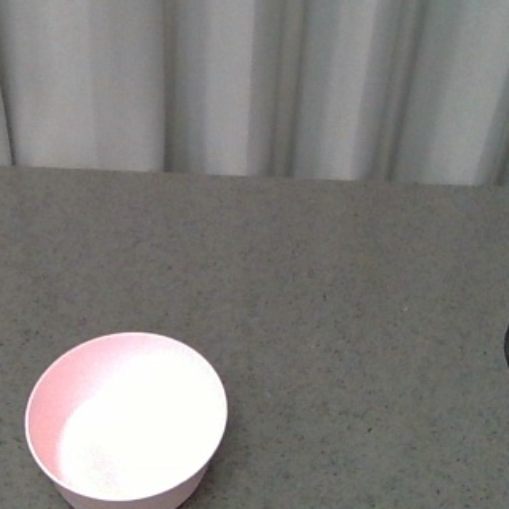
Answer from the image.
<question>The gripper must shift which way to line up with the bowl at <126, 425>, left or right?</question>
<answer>Left.</answer>
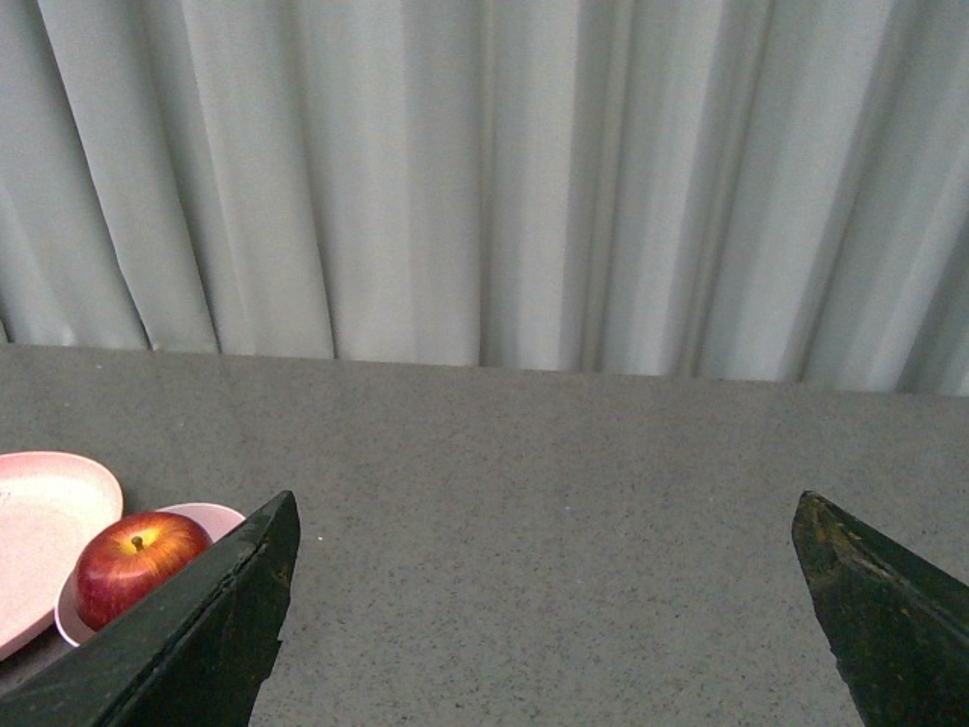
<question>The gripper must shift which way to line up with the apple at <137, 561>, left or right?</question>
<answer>Left.</answer>
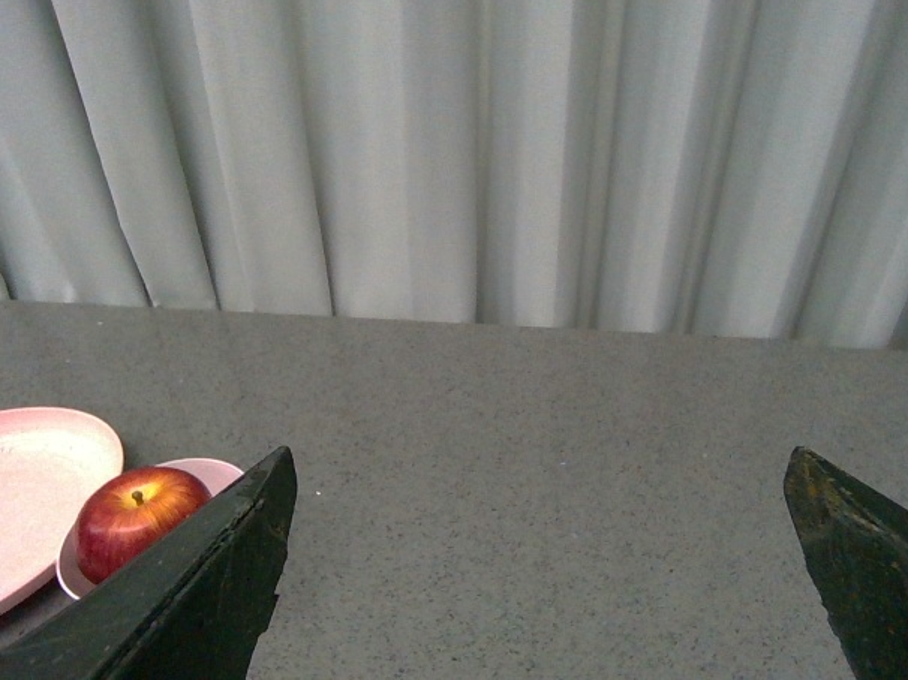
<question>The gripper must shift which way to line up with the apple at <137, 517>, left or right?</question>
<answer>Left.</answer>
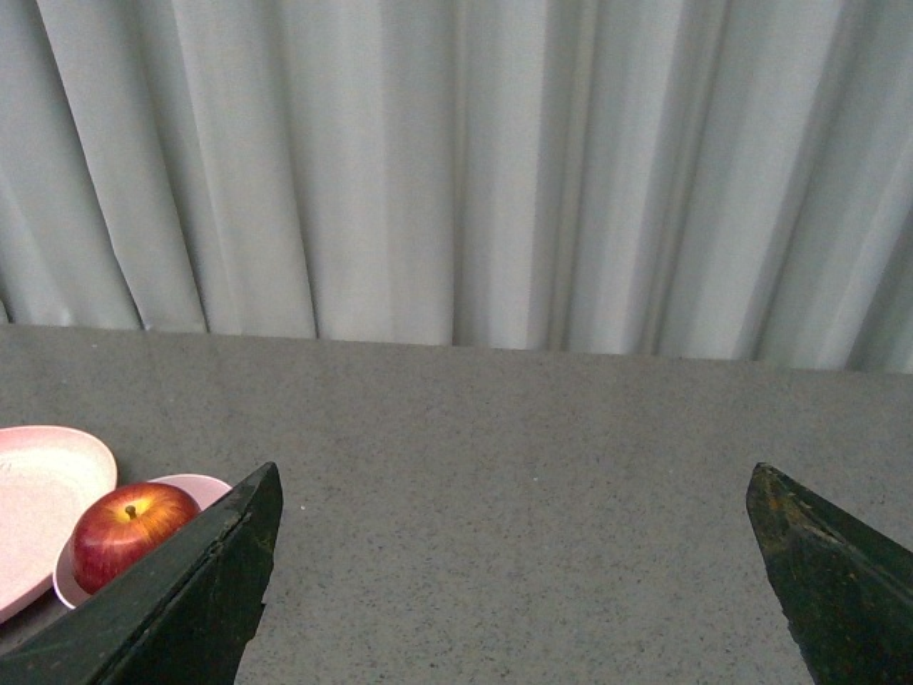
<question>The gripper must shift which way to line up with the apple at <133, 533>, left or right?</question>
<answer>Left.</answer>
